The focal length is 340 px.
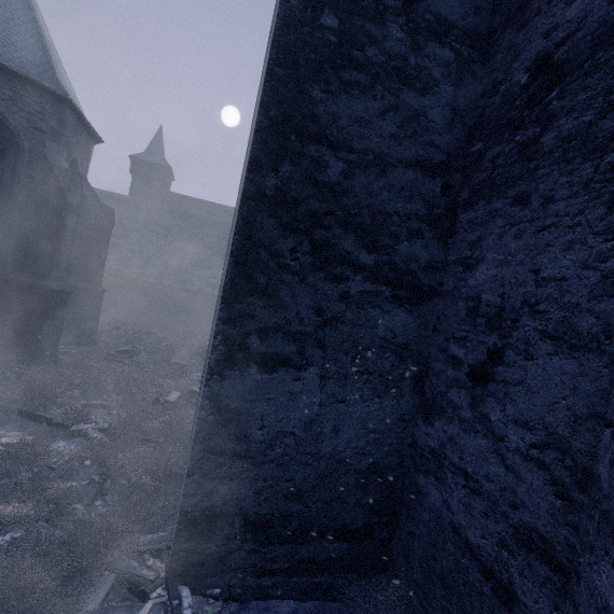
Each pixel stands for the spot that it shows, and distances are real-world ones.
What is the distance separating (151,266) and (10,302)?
13.9 m

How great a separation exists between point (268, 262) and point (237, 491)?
2372 millimetres

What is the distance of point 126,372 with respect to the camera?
385 inches

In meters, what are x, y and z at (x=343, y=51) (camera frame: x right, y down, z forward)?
(0.37, -2.68, 3.68)

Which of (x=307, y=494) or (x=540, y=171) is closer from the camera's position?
(x=540, y=171)

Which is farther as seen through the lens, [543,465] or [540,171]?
[540,171]

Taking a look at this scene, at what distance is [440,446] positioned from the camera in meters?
3.57

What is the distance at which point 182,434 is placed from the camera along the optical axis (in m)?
6.99

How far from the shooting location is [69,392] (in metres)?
7.41

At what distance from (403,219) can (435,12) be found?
2343 mm

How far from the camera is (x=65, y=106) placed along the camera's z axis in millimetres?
9678

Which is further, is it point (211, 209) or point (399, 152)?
point (211, 209)

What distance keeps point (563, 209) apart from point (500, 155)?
3.66ft

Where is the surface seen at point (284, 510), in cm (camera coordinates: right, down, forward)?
(-24, 216, 362)

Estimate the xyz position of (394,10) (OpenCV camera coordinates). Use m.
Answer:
(0.95, -3.22, 3.82)

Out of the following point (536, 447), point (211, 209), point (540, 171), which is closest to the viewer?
point (536, 447)

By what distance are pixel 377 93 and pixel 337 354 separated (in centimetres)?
287

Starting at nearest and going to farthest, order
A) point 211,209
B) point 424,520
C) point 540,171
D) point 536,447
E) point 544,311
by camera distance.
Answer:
point 536,447
point 544,311
point 540,171
point 424,520
point 211,209

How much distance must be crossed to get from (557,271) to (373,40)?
3046 millimetres

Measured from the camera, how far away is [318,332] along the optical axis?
367cm

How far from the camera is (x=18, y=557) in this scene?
128 inches

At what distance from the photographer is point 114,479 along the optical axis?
4963mm

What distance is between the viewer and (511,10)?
3.90 m
